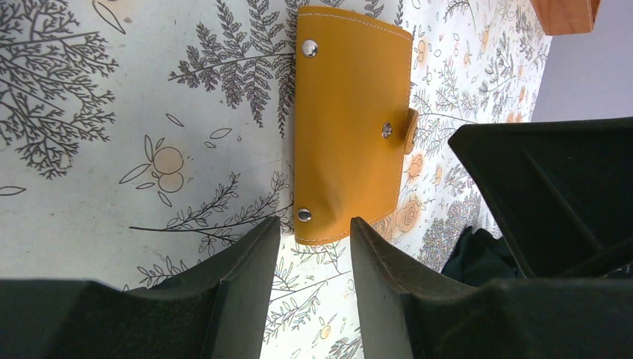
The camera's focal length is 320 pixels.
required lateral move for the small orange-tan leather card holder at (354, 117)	right
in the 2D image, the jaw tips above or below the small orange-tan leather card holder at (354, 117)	below
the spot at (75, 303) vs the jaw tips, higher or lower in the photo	lower
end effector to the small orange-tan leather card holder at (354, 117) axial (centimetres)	3.9
